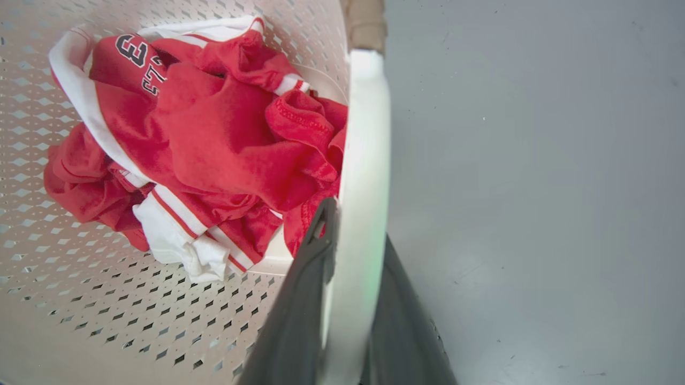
For this image, determine the depth of the spot at pixel (134, 46). Answer: 7.8 inches
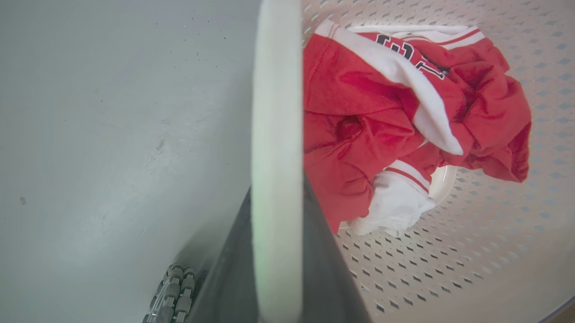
For this image, determine the depth of the spot at pixel (501, 88). Answer: 7.1 inches
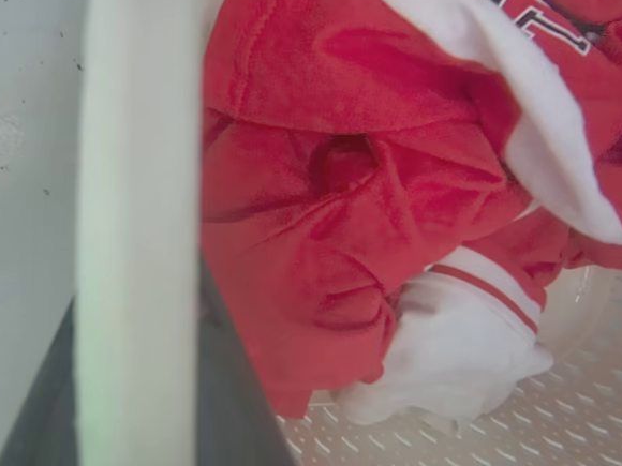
For this image, determine the depth of the spot at pixel (421, 174). Answer: 7.3 inches
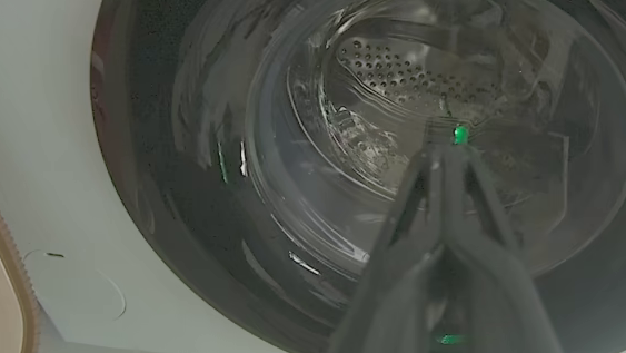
For this image, determine the depth of the spot at pixel (610, 223). Answer: 16.3 inches
